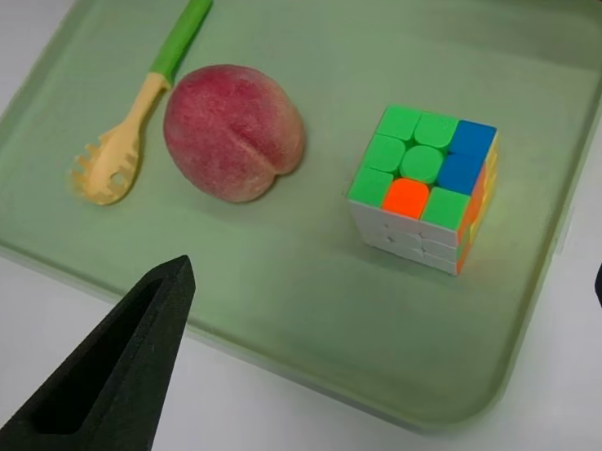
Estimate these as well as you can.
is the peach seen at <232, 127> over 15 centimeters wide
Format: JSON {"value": false}
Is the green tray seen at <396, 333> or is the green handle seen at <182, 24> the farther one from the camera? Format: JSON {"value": "green handle"}
